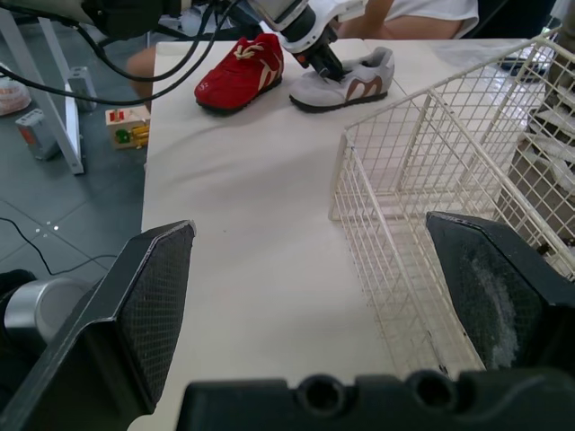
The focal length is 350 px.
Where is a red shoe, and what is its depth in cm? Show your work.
Pixel: (250, 71)
Endpoints: (225, 58), (262, 93)
Size in the image = √((262 - 225)² + (93 - 58)²) = 51 px
Actual size ≈ 6.9 cm
Distance from the camera = focal length · actual size / size in the image = 350 · 6.9 / 51 = 47.4 cm
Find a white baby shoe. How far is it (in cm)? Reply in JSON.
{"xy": [366, 83], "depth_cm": 47.5}
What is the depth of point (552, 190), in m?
0.255
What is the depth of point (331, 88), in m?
0.468
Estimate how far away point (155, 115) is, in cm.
46.7
